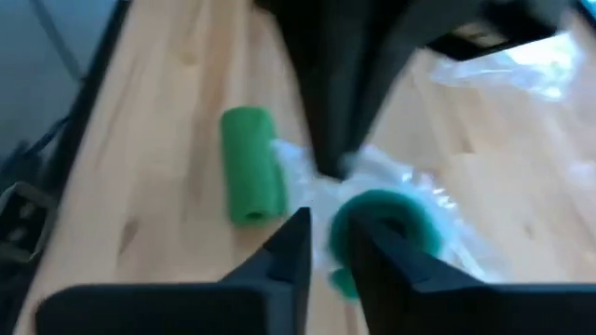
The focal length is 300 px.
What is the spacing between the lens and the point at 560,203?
31.7cm

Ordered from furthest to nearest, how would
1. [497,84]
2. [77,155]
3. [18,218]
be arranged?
[497,84]
[77,155]
[18,218]

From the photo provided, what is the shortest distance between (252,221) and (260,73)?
18.8 cm

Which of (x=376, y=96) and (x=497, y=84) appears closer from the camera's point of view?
(x=376, y=96)

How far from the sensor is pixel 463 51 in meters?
0.158

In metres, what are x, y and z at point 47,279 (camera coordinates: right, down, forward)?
(-0.187, 0.081, 0.218)

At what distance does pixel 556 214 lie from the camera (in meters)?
0.308

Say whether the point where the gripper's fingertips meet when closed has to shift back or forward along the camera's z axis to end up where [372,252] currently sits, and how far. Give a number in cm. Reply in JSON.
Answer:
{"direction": "back", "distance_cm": 3.2}

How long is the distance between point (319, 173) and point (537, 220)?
0.309 metres

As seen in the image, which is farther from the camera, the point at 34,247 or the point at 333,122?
the point at 34,247

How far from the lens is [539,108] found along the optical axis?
39.0cm

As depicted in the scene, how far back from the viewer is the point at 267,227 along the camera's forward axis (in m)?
0.260

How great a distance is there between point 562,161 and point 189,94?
1.417 ft

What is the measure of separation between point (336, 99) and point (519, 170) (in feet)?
1.078

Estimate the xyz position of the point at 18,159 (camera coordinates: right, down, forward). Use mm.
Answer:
(-212, -7, 222)

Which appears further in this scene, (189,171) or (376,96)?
(189,171)

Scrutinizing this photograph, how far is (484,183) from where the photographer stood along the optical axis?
0.316 m

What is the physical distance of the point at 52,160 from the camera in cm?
25.9

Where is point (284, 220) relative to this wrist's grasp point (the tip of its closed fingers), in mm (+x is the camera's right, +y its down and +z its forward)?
(-27, 27, 156)

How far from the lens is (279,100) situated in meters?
0.337

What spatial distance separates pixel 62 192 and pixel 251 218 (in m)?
0.163

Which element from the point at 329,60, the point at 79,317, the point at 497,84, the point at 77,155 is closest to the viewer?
the point at 79,317

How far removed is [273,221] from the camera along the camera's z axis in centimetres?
26.3

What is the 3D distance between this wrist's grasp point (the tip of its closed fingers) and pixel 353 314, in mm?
160

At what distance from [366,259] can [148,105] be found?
0.301 metres

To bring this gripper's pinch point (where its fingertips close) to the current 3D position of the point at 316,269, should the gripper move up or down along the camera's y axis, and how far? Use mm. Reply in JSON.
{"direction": "down", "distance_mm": 64}

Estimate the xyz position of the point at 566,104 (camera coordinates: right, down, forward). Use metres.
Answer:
(0.355, -0.086, 0.402)
